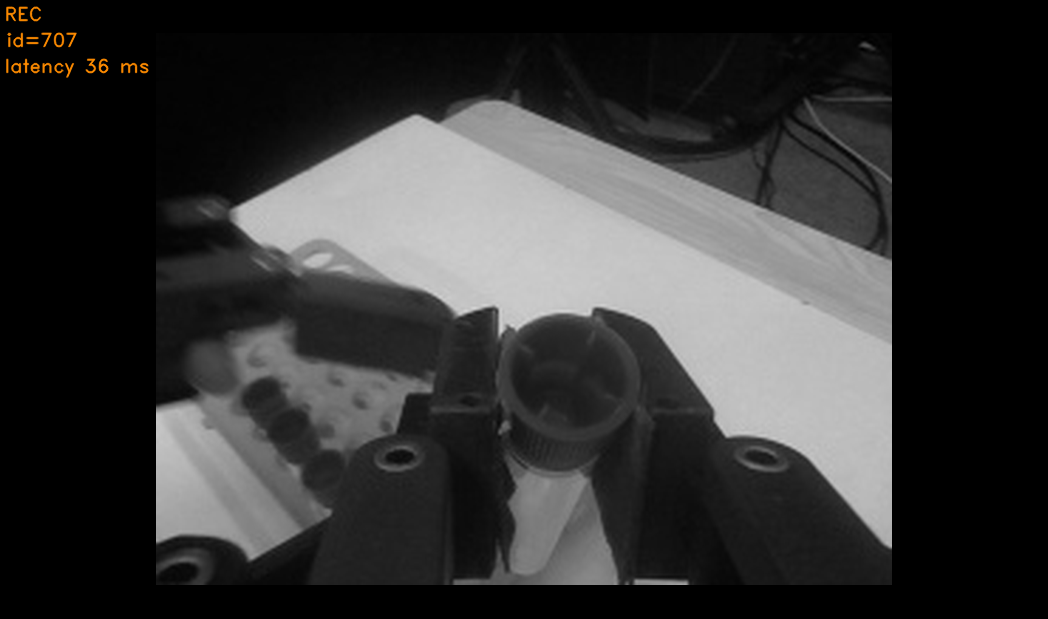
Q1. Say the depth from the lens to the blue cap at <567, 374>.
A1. 8.8 centimeters

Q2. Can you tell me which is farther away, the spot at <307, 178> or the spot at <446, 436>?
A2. the spot at <307, 178>

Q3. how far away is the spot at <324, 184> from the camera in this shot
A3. 53.0 centimeters

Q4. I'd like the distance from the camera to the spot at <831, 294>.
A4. 42.8 centimeters

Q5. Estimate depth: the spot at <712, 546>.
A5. 7.3 centimeters

